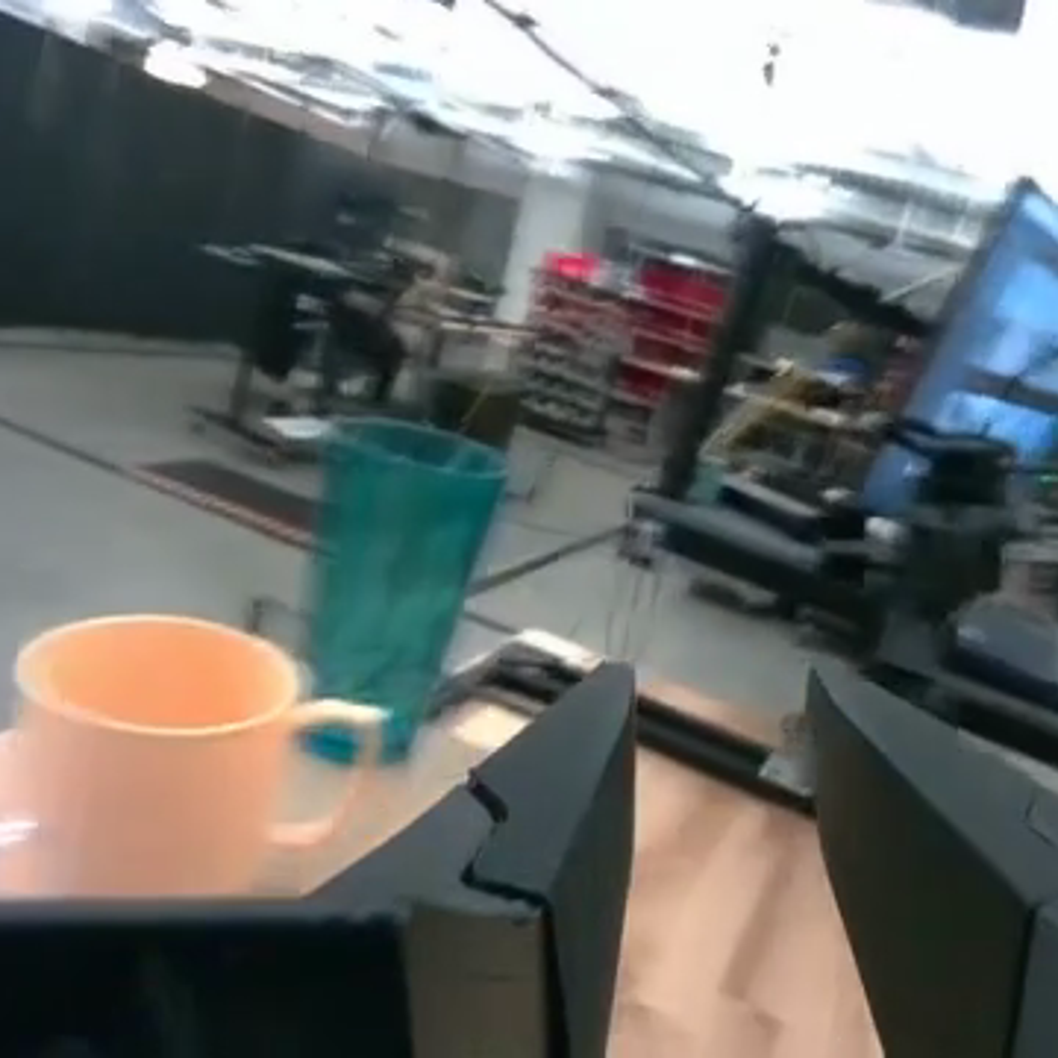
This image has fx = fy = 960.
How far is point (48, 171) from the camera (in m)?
3.84
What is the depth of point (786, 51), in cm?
411.7
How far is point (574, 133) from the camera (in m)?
4.42
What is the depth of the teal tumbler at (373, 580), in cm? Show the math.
Physical span ≈ 7.2 cm
Edge pixels: (311, 559), (459, 609)
Span in the image = √((459 − 311)² + (609 − 559)²) = 156 px
Depth = focal length × physical span ÷ span in the image = 960 × 7.2 ÷ 156 = 44.3 cm
